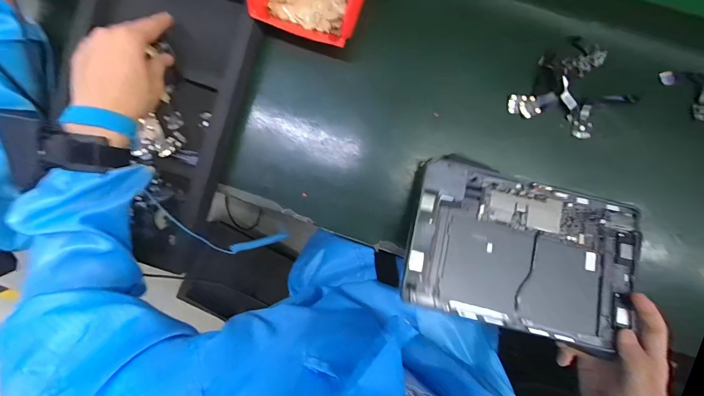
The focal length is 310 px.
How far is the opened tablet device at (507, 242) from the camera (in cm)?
34.8
